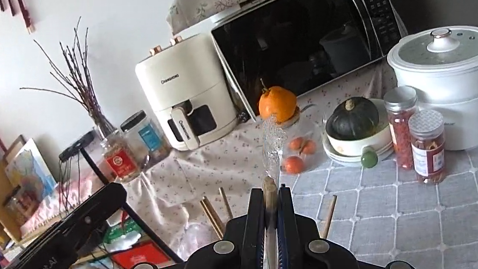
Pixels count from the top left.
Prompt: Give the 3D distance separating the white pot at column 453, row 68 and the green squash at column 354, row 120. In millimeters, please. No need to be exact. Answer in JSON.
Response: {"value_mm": 220}

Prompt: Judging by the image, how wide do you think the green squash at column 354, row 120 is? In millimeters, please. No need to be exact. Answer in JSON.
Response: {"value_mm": 104}

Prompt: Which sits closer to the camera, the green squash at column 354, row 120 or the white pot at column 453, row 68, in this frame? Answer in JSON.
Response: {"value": "white pot"}

